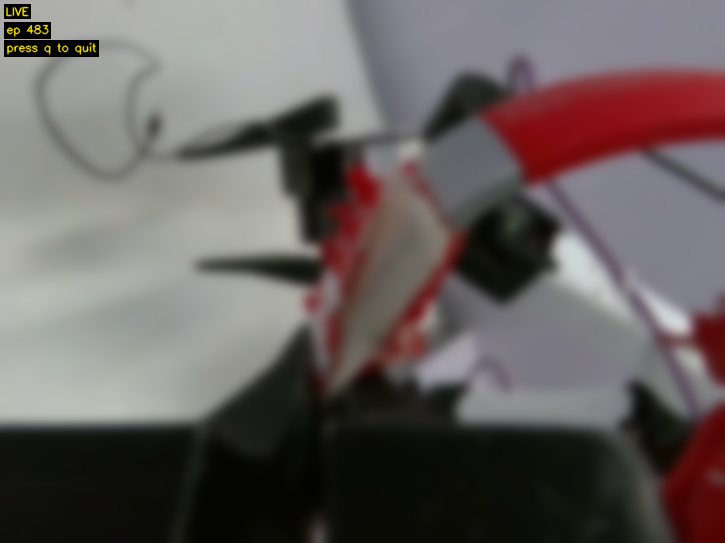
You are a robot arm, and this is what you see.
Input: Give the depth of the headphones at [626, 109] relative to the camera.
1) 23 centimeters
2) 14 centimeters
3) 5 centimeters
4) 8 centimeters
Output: 4
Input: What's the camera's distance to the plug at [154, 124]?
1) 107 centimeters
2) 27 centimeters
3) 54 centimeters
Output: 3
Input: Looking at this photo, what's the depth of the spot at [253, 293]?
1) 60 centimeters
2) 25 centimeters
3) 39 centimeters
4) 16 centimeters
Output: 1
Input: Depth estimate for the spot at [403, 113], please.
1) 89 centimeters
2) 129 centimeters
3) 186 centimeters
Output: 1
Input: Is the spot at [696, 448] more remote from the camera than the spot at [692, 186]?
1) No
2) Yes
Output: 1
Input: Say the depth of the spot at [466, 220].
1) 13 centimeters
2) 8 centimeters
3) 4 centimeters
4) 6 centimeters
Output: 2
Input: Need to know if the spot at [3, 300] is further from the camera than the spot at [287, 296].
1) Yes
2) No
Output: 2
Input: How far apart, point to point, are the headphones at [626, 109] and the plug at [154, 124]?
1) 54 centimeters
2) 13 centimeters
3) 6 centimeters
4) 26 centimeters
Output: 1
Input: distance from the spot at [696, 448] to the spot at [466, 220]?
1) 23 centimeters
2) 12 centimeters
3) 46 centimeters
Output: 2
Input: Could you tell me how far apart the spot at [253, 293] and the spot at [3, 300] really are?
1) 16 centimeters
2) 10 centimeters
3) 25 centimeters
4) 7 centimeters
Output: 3
